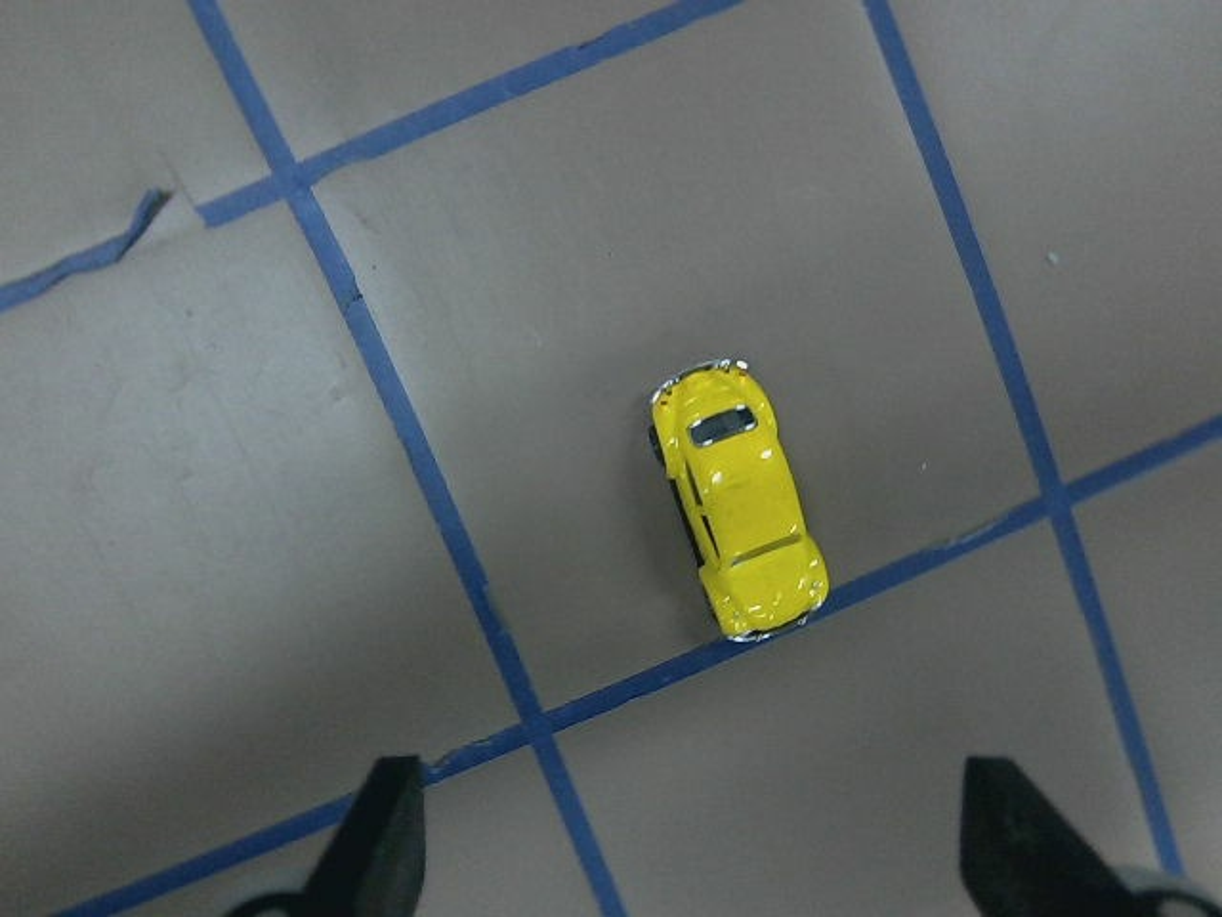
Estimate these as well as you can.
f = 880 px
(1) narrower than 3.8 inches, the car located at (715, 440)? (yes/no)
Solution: Yes
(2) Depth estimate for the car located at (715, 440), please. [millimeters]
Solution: Along the camera's viewing axis, the car located at (715, 440) is 331 millimeters out.
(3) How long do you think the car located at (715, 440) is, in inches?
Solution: Measured along its longest side, the car located at (715, 440) is about 4.4 inches.
